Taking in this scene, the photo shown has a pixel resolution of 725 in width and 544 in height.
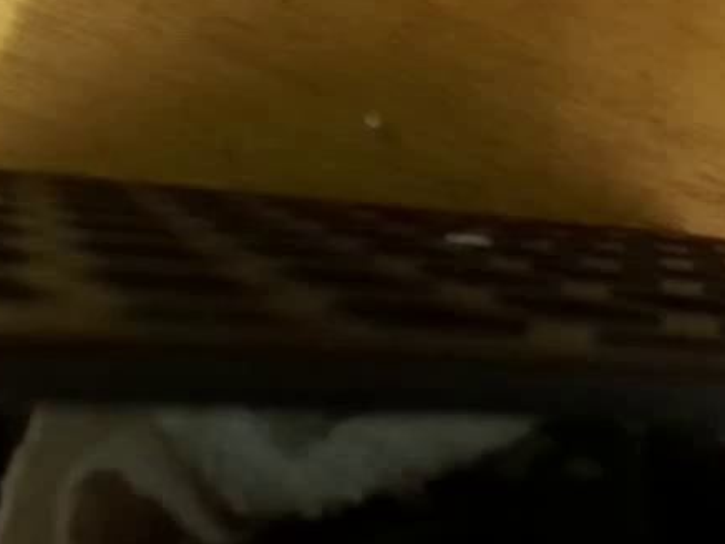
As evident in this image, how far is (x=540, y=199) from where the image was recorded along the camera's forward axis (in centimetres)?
21.5

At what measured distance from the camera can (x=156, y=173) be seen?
0.195 m

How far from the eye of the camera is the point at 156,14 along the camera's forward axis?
0.191m

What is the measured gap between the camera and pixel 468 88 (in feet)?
0.679

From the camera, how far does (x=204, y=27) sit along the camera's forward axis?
193 millimetres

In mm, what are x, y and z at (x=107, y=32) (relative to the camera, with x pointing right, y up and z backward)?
(-40, 37, -189)

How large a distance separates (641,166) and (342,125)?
0.056 m

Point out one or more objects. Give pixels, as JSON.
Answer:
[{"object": "towel", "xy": [292, 461]}]

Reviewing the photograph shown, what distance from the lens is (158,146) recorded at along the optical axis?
0.194m

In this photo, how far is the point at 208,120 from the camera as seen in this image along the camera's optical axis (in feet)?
0.642

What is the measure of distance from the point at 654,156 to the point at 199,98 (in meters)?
0.083

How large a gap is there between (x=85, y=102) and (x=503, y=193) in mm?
73

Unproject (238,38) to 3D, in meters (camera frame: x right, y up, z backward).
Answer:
(-0.020, 0.037, -0.195)

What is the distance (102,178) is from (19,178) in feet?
0.055

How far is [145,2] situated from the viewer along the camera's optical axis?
190 mm
